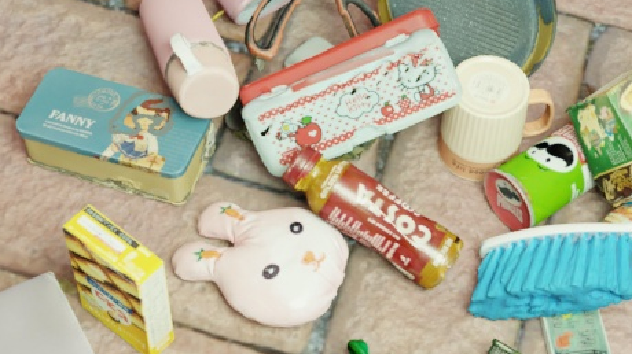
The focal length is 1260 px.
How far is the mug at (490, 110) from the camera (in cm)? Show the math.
Endpoints: (479, 55), (479, 180)
True size ≈ 12.5 cm
Apparent size = 180 − 55 = 125 px
Depth = focal length × true size / apparent size = 1260 × 12.5 / 125 = 126.0 cm
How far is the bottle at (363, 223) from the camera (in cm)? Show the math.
Endpoints: (289, 157), (450, 268)
True size ≈ 18.0 cm
Apparent size = √((450 − 289)² + (268 − 157)²) = 196 px
Depth = focal length × true size / apparent size = 1260 × 18.0 / 196 = 115.7 cm
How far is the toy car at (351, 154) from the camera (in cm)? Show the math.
Endpoints: (224, 116), (367, 154)
True size ≈ 14.7 cm
Apparent size = √((367 − 224)² + (154 − 116)²) = 148 px
Depth = focal length × true size / apparent size = 1260 × 14.7 / 148 = 125.1 cm
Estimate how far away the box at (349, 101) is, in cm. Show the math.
Endpoints: (251, 140), (448, 52)
True size ≈ 20.6 cm
Apparent size = √((448 − 251)² + (140 − 52)²) = 216 px
Depth = focal length × true size / apparent size = 1260 × 20.6 / 216 = 120.2 cm
